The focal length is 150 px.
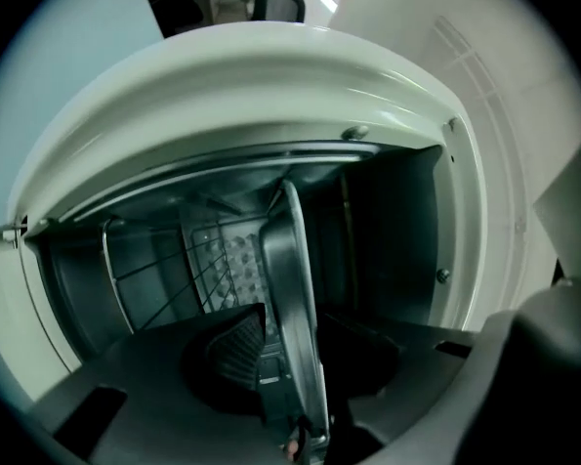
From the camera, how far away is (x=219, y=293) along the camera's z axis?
259 millimetres

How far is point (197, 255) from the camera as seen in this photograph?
0.238m

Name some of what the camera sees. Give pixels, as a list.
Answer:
- grey metal baking tray [286, 249]
- thin steel wire rack [152, 278]

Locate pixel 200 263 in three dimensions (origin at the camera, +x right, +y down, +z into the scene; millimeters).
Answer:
(-164, 57, 241)

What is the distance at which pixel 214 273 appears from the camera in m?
0.254

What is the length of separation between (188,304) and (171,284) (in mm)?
49

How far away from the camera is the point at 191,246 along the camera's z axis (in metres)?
0.231

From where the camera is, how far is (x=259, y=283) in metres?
0.277

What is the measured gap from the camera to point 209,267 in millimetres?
245

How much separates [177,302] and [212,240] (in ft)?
0.393

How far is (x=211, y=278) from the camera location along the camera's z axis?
0.251 metres

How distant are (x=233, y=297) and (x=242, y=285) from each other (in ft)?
0.103

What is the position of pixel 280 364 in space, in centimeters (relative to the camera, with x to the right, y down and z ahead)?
(-1.9, 27.6, 24.5)

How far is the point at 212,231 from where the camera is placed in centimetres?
24.9

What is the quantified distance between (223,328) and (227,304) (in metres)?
0.253
